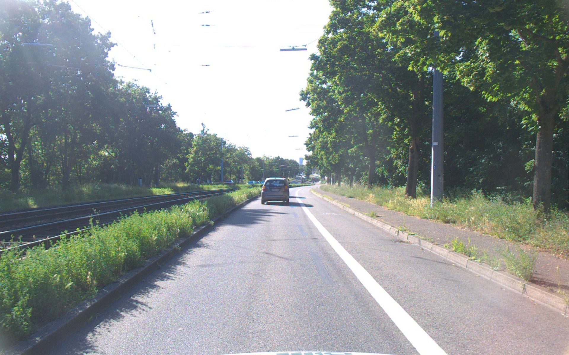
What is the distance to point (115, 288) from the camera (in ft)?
19.2

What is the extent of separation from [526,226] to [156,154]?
175ft

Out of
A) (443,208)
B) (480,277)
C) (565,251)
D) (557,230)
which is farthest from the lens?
(443,208)

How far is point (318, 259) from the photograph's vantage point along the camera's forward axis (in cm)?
900

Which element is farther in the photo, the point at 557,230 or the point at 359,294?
the point at 557,230

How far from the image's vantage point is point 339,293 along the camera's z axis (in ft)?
20.8

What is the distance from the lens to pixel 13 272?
4703 mm

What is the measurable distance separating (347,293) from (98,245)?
338 centimetres

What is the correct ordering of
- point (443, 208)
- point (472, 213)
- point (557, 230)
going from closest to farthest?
point (557, 230) < point (472, 213) < point (443, 208)

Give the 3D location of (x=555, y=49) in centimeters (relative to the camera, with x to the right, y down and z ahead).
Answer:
(581, -260, 1046)

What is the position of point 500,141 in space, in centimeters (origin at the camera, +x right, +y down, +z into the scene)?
(1082, -161, 2443)

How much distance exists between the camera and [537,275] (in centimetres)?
716

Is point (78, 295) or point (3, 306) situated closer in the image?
point (3, 306)

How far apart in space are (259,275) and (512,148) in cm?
2023

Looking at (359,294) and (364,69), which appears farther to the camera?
(364,69)

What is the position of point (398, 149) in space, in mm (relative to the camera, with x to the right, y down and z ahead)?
(8889, -1925, 39042)

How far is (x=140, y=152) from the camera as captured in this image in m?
55.5

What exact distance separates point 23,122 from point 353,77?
109 feet

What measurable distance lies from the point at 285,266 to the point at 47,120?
4075 cm

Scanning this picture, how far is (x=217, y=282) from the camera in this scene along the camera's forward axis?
6.87 m

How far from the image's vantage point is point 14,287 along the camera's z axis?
14.7ft

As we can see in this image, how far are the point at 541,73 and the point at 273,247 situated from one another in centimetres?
752

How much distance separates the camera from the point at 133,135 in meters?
54.2
